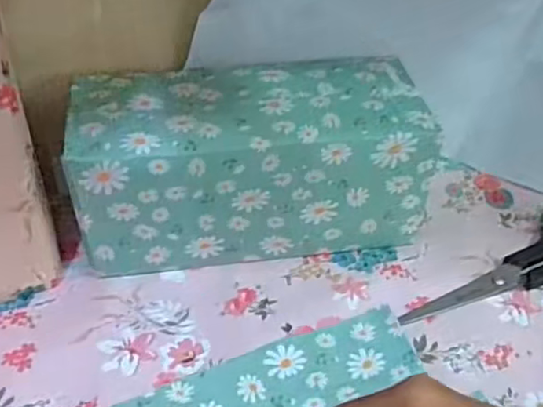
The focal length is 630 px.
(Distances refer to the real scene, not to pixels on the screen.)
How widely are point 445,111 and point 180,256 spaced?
20.3 cm

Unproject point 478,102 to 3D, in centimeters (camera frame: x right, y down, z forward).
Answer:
(13.7, -6.7, 41.1)

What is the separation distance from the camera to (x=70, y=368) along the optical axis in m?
0.31

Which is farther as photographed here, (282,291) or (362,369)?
(282,291)

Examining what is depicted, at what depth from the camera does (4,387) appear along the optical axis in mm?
299

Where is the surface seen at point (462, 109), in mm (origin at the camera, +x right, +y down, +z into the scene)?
(127, -63, 416)

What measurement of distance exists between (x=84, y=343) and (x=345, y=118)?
0.17 m

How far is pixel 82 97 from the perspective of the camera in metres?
0.32

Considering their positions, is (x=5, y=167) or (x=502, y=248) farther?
(x=502, y=248)

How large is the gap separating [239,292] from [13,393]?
0.397 feet

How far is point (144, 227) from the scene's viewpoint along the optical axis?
0.33 meters

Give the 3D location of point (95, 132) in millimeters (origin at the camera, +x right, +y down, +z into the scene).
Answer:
(-87, -35, 307)

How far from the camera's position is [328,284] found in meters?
0.35

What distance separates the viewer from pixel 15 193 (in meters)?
0.30

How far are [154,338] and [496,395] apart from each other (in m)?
0.17

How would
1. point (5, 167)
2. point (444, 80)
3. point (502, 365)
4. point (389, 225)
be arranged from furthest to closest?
1. point (444, 80)
2. point (389, 225)
3. point (502, 365)
4. point (5, 167)

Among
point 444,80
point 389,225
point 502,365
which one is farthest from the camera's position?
point 444,80

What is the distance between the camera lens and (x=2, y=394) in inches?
11.67

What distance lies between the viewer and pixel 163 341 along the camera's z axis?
0.32 meters

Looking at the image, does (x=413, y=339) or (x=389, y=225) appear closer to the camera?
(x=413, y=339)

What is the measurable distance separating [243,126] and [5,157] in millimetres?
113

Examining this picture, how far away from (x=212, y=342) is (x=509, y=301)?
164 mm

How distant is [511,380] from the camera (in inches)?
12.26
